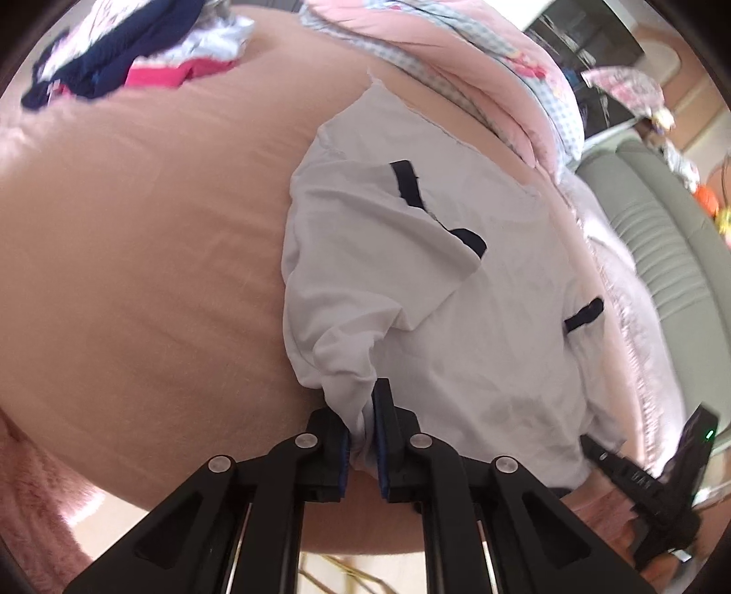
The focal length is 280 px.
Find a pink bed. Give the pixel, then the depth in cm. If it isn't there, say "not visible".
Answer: (137, 274), 10.4cm
